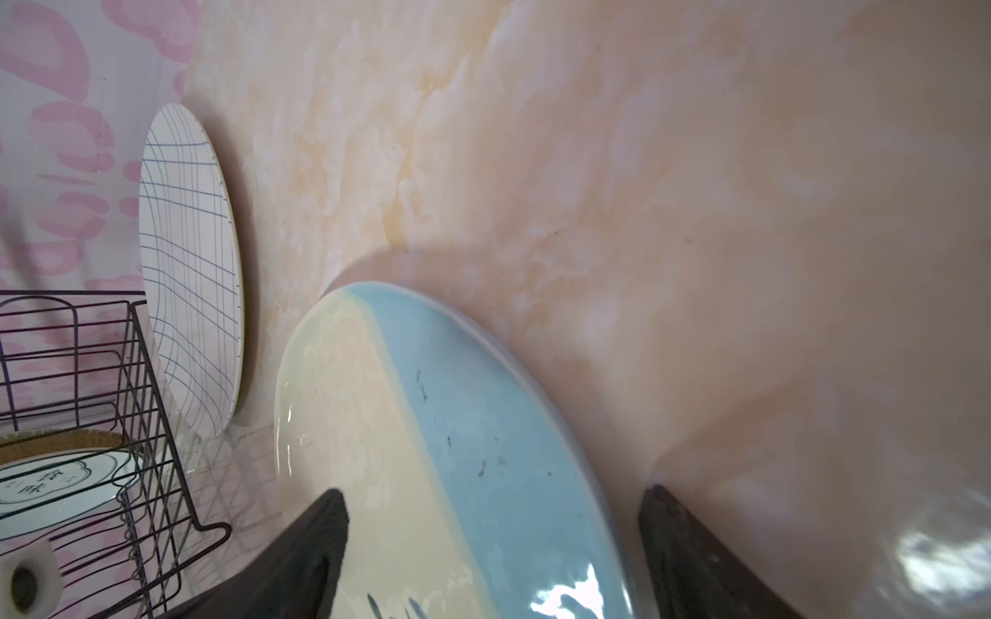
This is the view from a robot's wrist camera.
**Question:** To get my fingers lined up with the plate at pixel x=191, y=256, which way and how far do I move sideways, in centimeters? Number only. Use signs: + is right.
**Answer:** -25.3

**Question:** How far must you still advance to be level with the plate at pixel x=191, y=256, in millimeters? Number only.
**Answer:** 224

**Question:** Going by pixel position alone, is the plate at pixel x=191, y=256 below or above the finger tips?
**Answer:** above

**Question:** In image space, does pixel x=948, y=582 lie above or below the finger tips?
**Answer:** below

